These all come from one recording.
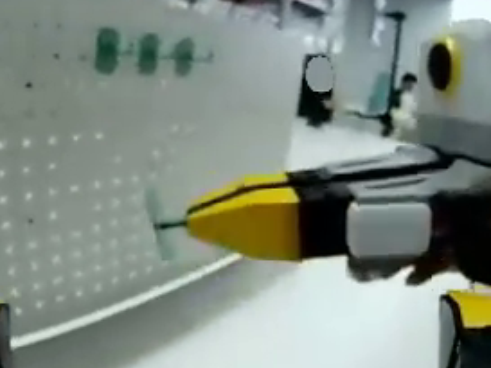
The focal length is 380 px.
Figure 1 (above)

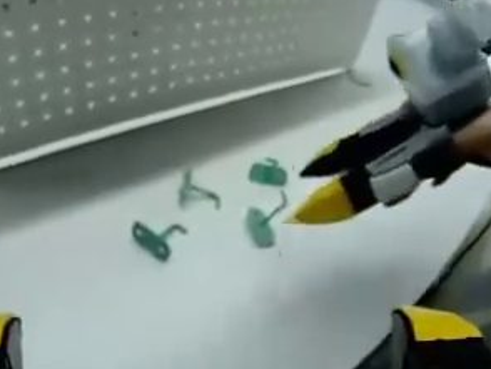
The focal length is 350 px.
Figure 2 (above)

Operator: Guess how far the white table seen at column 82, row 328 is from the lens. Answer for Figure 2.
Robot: 9.6 inches.
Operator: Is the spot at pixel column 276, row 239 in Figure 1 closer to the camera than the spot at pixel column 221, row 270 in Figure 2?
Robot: Yes.
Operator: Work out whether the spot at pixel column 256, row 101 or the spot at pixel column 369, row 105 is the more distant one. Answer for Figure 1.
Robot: The spot at pixel column 369, row 105.
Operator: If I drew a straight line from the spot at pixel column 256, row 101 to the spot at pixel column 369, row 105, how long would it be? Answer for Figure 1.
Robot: 75.7 inches.
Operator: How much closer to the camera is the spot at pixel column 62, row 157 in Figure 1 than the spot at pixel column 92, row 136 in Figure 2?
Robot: 2.2 inches.
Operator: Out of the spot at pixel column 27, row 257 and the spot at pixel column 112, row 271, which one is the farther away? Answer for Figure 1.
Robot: The spot at pixel column 112, row 271.
